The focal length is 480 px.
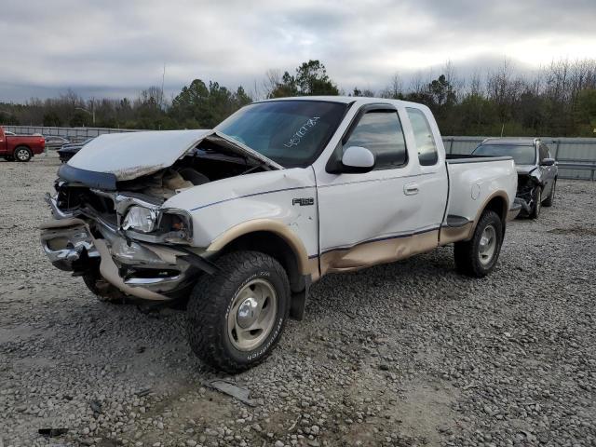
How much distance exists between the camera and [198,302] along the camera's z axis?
10.1ft

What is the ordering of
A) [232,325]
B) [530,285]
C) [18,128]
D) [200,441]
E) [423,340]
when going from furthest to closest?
[18,128] > [530,285] > [423,340] > [232,325] > [200,441]

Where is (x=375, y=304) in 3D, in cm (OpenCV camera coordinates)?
(80, 83, 494)

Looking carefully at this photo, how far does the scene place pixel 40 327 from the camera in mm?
4086

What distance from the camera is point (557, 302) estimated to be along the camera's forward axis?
17.0 feet

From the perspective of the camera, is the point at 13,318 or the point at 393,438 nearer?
the point at 393,438

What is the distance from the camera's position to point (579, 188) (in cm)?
1767

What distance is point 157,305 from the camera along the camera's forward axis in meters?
3.24

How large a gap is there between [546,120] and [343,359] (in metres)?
42.6

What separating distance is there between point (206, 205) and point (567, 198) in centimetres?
1473

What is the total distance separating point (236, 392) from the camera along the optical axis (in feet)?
10.4

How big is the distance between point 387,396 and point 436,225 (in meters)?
2.29

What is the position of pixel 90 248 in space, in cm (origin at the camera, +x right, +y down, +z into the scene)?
(-147, 17, 338)

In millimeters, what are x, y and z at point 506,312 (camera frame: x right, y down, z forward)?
(2119, 905, 4859)

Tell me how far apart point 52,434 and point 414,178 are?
3.57 meters

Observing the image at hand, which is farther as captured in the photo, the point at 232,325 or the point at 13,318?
the point at 13,318

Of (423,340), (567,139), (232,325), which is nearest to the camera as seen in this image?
(232,325)

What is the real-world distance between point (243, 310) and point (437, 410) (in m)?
1.44

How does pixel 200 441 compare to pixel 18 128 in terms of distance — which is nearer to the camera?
pixel 200 441

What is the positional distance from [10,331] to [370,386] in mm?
2982

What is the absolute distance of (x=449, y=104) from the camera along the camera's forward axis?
4384cm

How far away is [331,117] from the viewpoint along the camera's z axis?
419 cm

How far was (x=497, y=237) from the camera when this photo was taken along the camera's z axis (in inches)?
241
